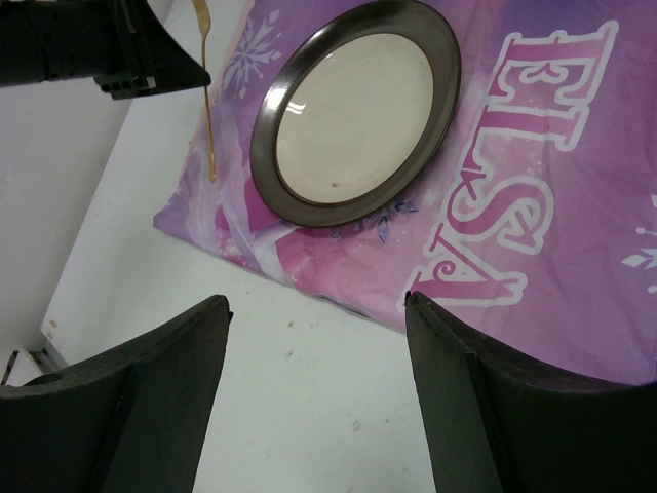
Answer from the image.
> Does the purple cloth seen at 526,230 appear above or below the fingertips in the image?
above
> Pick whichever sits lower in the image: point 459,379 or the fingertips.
point 459,379
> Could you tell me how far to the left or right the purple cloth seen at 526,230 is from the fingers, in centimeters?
right 13.5 cm
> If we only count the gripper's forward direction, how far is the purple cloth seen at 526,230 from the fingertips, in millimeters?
99 mm
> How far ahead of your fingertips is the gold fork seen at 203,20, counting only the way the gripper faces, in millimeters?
373 mm
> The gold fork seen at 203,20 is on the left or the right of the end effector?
left
